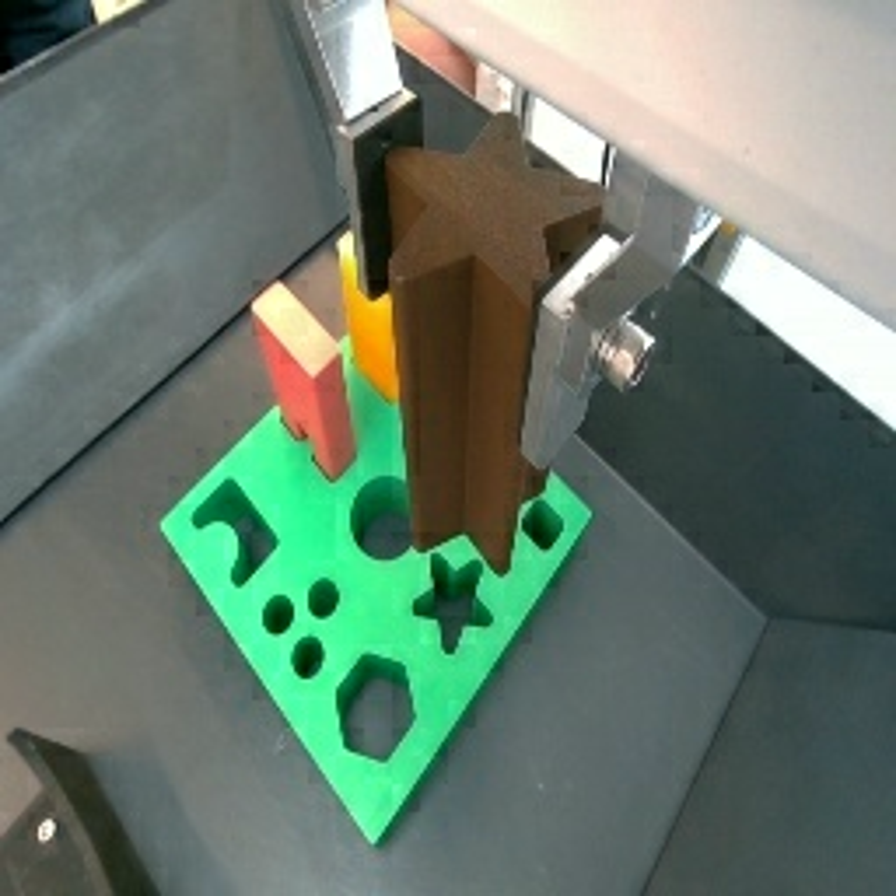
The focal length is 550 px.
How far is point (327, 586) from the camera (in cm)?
39.5
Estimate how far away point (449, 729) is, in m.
0.35
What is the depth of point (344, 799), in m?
0.33
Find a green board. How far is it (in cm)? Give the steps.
Position in the image: (316, 579)
Opposite edges: (201, 484), (489, 676)
Size in the image = sqrt((489 - 201)^2 + (676 - 484)^2) = 346 px
Actual size: about 23.8 cm
Distance = focal length * actual size / size in the image = 550 * 23.8 / 346 = 37.8 cm
